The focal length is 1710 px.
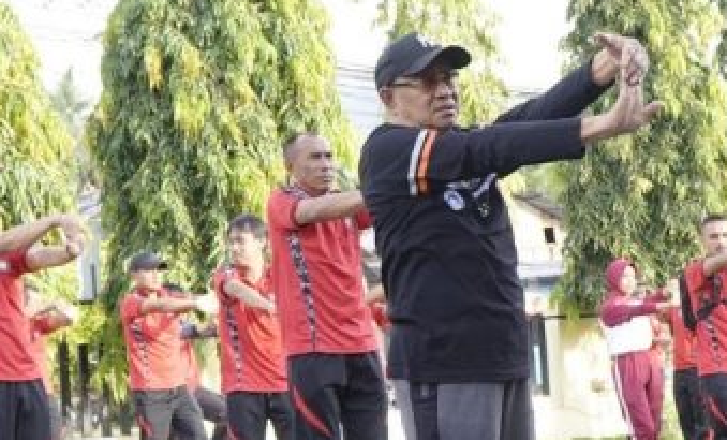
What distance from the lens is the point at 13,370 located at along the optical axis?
8787mm

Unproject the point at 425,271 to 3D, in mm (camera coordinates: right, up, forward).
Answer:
(185, -155, 5166)

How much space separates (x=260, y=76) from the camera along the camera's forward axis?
1962cm

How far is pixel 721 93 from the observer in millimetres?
26500

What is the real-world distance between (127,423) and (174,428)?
3835 mm

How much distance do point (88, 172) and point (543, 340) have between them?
705 centimetres

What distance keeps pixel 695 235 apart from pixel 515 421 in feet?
69.5

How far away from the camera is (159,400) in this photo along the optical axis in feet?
47.8

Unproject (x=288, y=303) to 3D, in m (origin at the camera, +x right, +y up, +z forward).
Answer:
(-0.37, -0.41, 8.42)

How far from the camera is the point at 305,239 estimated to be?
27.7 feet

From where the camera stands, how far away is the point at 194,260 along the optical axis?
62.5ft

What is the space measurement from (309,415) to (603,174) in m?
18.2

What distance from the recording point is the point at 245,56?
1924 centimetres

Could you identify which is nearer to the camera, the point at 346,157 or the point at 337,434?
the point at 337,434

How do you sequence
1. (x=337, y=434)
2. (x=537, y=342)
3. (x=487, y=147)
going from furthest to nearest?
(x=537, y=342)
(x=337, y=434)
(x=487, y=147)

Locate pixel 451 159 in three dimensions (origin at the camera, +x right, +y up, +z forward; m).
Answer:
(0.24, 0.17, 4.84)

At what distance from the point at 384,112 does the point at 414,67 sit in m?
0.20

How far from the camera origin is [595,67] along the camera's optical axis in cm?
487

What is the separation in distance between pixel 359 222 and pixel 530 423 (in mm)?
3087

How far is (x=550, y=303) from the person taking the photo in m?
25.7

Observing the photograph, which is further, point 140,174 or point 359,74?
point 359,74

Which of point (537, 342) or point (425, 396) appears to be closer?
point (425, 396)

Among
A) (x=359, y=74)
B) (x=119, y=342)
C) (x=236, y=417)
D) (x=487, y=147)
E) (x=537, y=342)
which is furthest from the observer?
(x=359, y=74)
